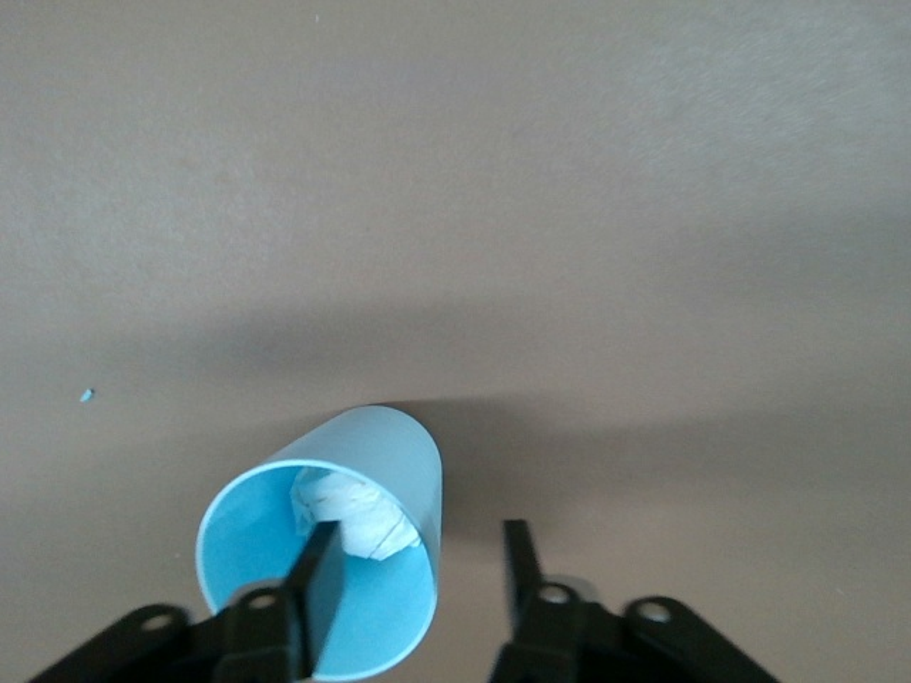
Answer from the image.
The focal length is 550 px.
**Question:** Give the straight-line distance between the blue cup and the tool tip.
**Answer:** around 2.5 inches

